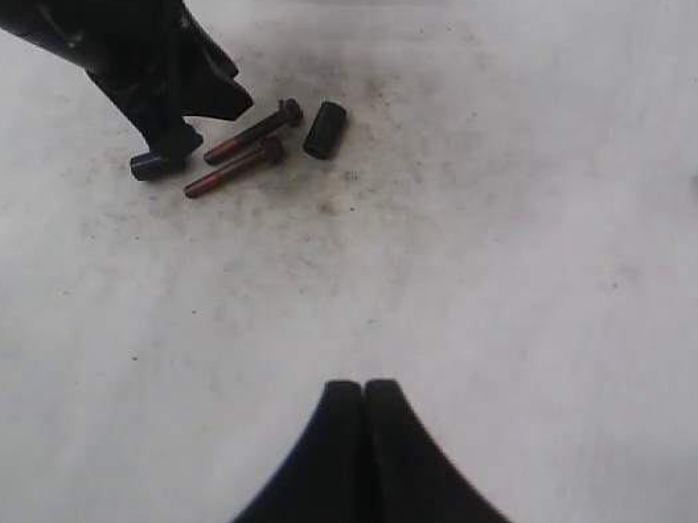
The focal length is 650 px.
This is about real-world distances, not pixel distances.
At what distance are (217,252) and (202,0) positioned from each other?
0.211 metres

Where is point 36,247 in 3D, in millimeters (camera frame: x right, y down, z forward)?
(-226, -10, 475)

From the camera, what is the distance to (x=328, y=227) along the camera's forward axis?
406 mm

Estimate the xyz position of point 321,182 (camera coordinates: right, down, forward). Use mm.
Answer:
(-18, -51, 418)

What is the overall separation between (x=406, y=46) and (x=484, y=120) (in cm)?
8.0

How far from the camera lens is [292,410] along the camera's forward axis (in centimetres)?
37.6

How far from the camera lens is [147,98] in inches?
13.46

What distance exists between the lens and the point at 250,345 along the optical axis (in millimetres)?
397

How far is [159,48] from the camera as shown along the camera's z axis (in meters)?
0.334

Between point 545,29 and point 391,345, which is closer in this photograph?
point 391,345

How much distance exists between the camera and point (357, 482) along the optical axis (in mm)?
91

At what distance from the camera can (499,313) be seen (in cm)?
35.6

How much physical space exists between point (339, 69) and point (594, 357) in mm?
249

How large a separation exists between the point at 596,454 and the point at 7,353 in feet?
1.252

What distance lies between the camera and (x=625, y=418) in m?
0.320

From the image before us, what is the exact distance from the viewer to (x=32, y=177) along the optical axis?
0.498 metres

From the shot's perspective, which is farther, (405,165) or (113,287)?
(113,287)

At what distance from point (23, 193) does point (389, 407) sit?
0.473m

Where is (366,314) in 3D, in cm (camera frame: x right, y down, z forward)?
(1.1, 3.1, 38.0)

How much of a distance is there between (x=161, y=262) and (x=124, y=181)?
0.245 feet

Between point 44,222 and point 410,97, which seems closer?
point 410,97

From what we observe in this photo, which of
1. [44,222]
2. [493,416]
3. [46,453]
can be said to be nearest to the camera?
[493,416]

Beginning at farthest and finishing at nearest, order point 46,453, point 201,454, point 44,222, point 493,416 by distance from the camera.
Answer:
point 44,222, point 46,453, point 201,454, point 493,416
